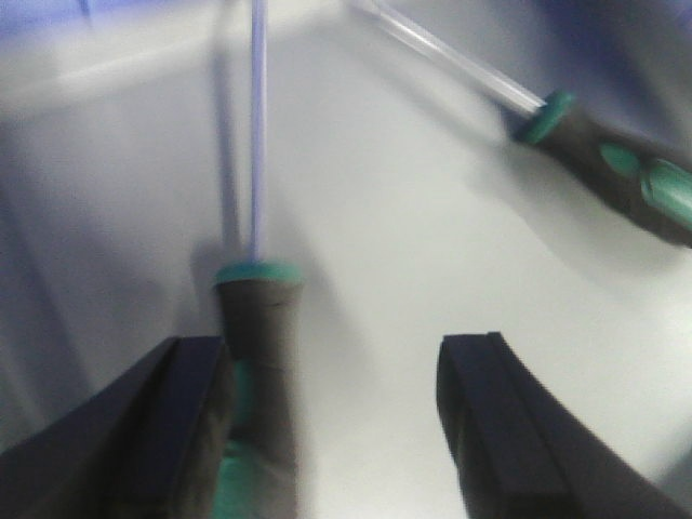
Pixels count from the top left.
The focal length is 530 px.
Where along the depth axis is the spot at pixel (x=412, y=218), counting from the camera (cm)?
It's about 23.5 centimeters away.
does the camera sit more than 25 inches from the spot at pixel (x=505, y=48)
No
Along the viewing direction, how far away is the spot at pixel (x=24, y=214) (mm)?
195 millimeters, roughly.
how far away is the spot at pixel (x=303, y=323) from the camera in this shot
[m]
Maybe 0.207 meters.
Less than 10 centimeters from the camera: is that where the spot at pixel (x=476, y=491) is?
Yes
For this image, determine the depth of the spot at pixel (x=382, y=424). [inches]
It's 7.9 inches away.
